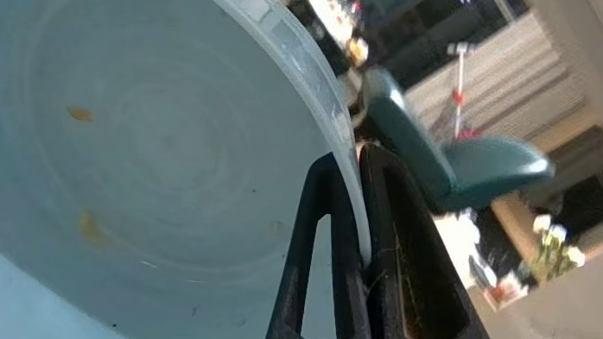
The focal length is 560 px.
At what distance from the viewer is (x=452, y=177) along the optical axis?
1390mm

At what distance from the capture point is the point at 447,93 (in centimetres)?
458.9

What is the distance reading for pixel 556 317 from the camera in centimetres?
61.3

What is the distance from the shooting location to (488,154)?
1.468 m

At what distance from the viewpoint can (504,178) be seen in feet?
4.486

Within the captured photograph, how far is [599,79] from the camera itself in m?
0.522

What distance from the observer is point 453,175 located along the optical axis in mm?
1397

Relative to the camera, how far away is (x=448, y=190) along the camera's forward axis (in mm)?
1370
